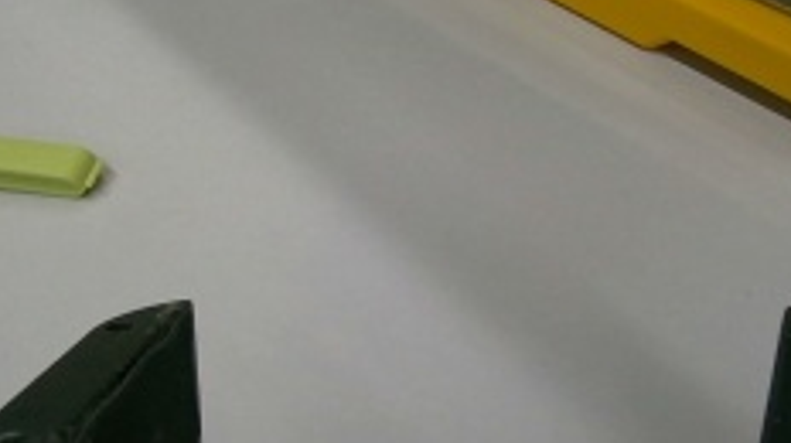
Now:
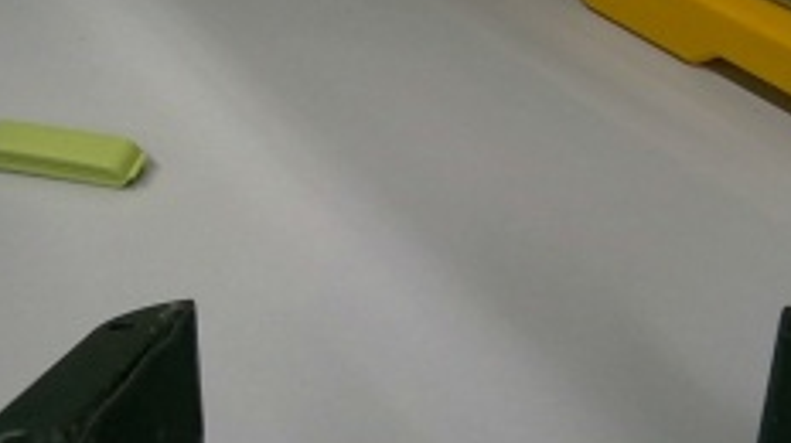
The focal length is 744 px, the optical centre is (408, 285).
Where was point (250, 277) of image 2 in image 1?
[217, 284]
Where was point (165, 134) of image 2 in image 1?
[120, 140]
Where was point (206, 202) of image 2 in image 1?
[167, 209]
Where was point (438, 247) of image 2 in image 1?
[405, 244]
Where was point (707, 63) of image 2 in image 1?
[661, 47]
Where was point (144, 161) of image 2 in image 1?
[101, 169]
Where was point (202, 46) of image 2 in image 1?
[154, 47]
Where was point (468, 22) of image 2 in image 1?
[423, 13]
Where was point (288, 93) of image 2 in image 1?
[244, 93]
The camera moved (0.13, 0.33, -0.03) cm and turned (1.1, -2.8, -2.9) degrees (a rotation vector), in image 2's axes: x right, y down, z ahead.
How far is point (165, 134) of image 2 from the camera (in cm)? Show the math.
Match in image 1: (120, 140)
Lens distortion: small
With the camera's turn undone = (120, 140) rotated by (-1.1, 2.8, 2.9) degrees = (169, 144)
Shift in y = 144 − 134 = 10 px
Pixels from centre = 144 − 285 = -141 px
Depth = (focal length × move down − pixels from centre × move ahead) ÷ shift = (744 × 0.33 − (-141) × (-0.03)) ÷ 10 = (245.52 − 4.23) ÷ 10 = 241.29 ÷ 10 = 24.1 cm
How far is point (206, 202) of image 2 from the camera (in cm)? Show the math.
Match in image 1: (167, 209)
Lens distortion: small
With the camera's turn undone = (167, 209) rotated by (-1.1, 2.8, 2.9) degrees = (211, 213)
Shift in y = 213 − 202 = 11 px
Pixels from centre = 213 − 285 = -72 px
Depth = (focal length × move down − pixels from centre × move ahead) ÷ shift = (744 × 0.33 − (-72) × (-0.03)) ÷ 11 = (245.52 − 2.16) ÷ 11 = 243.36 ÷ 11 = 22.1 cm
